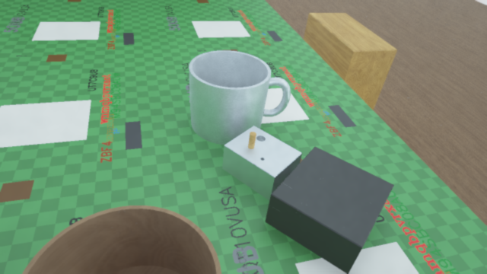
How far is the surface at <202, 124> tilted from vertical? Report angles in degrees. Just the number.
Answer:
3
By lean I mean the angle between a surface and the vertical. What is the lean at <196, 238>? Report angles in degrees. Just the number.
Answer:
1
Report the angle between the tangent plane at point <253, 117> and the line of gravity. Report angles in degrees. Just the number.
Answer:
2
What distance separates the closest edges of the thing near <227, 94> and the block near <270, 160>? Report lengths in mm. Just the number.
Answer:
11
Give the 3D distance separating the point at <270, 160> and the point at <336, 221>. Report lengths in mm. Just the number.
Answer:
93
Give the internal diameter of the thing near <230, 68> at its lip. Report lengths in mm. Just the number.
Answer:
90
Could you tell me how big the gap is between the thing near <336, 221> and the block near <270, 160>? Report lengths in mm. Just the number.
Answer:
7
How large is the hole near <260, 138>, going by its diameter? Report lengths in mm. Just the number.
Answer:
10
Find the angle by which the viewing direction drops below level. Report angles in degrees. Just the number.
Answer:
38
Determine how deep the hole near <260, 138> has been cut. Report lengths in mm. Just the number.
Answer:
4
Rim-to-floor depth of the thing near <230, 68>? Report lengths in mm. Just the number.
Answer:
75
